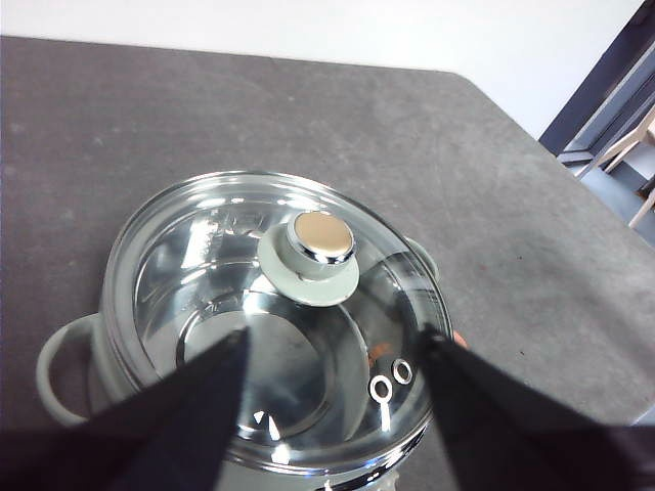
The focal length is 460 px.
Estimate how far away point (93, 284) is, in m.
0.417
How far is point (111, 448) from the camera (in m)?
0.066
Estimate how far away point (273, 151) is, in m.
0.648
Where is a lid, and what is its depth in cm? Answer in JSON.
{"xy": [273, 255], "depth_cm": 29.4}
